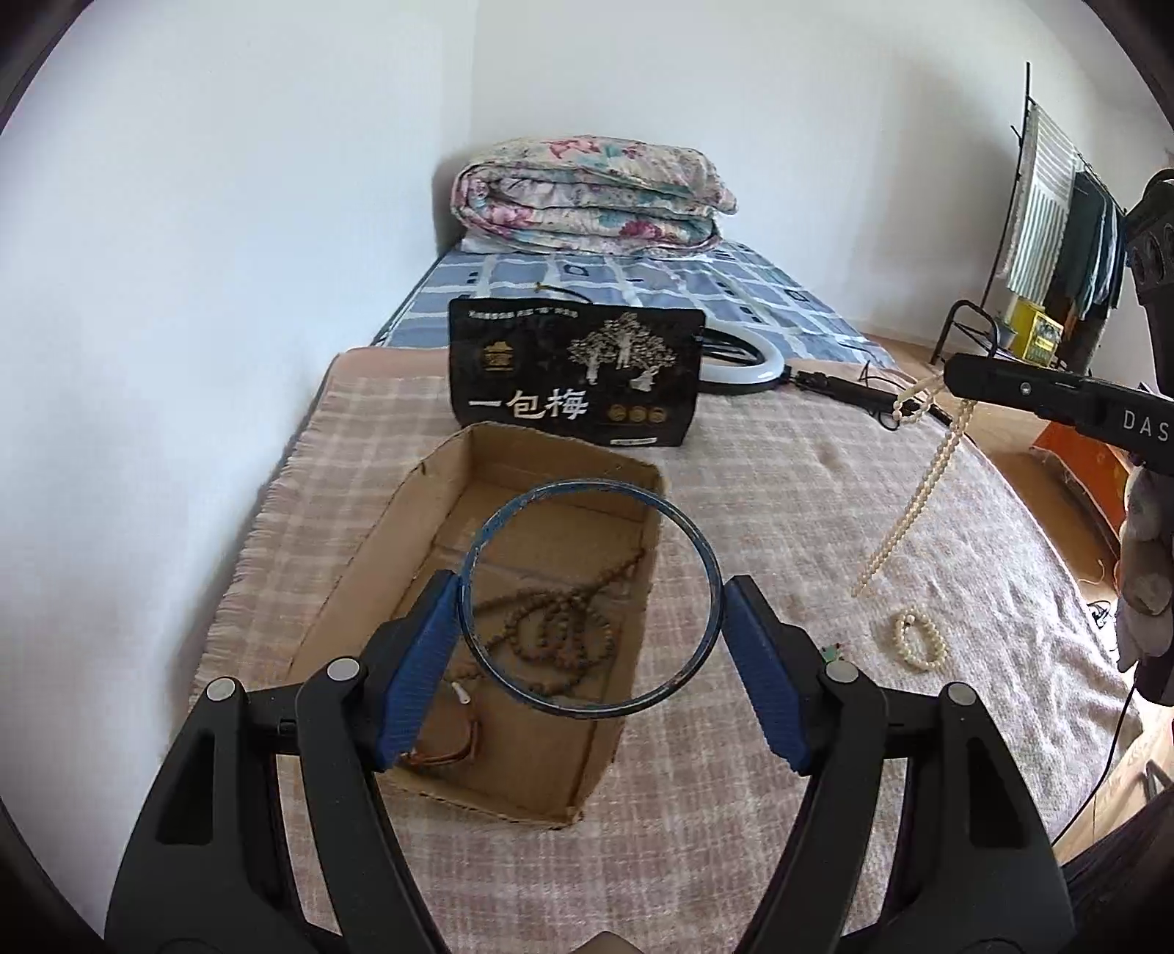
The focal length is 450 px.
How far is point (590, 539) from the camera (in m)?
0.35
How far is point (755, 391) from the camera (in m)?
0.57
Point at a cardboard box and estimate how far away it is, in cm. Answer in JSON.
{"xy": [412, 514], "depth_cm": 30.6}
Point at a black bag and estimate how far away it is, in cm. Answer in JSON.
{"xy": [577, 378], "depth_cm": 41.7}
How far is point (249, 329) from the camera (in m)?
0.33
